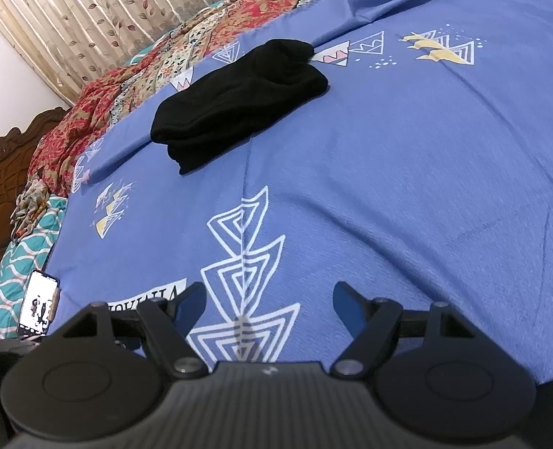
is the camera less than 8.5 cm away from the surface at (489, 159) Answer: No.
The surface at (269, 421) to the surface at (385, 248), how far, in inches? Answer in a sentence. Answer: The distance of the surface at (269, 421) from the surface at (385, 248) is about 5.5 in.
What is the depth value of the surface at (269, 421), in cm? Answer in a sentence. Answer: From where the picture was taken, the surface at (269, 421) is about 4.1 cm away.
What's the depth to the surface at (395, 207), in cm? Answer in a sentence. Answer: The distance between the lens and the surface at (395, 207) is 17.5 cm.
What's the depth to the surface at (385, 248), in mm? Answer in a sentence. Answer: The distance between the lens and the surface at (385, 248) is 160 mm.
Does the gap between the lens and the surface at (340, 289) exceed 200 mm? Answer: No.
